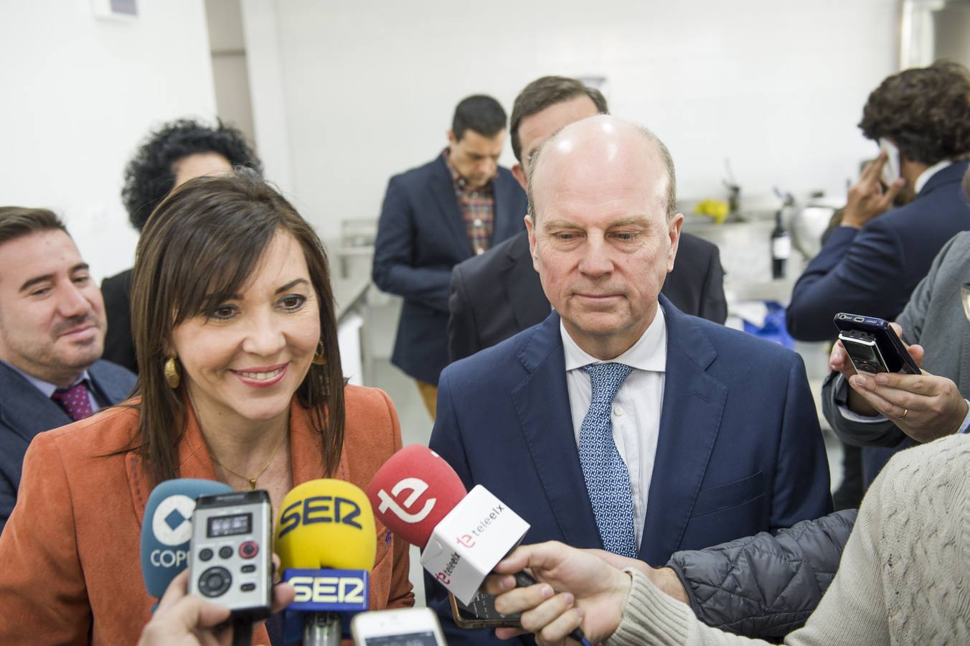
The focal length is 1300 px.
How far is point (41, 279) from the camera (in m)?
1.924
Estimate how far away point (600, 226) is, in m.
1.457
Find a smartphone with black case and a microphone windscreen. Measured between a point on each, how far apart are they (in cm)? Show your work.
Smartphone with black case: at (873, 345), depth ≈ 151.6 cm
Microphone windscreen: at (171, 529), depth ≈ 124.4 cm
Difference in the image plane ≈ 77.3 cm
Depth difference = 151.6 − 124.4 = 27.2 cm
Straight-line distance = √(difference in the image plane² + depth difference²) = √(77.3² + 27.2²) = 81.9 cm
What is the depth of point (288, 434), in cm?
161.0
